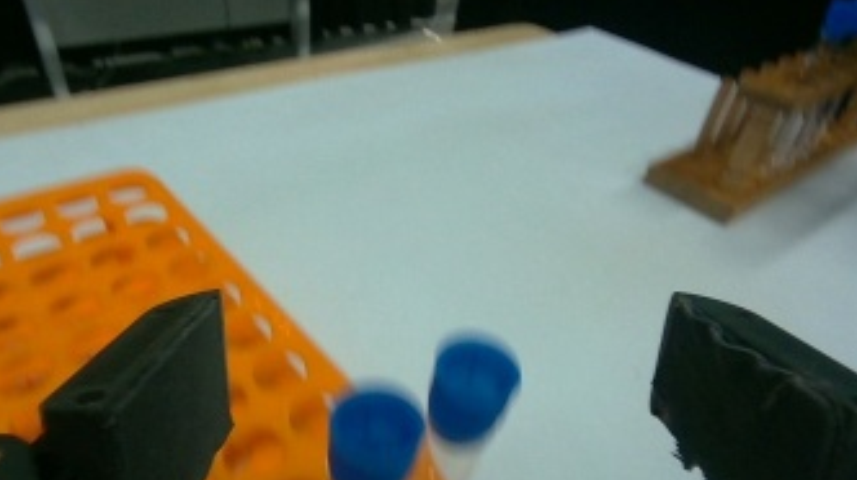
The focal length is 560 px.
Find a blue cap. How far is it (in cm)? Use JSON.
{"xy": [375, 427], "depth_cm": 9.4}
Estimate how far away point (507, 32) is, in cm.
72.3
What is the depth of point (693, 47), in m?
1.063
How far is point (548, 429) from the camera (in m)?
0.240
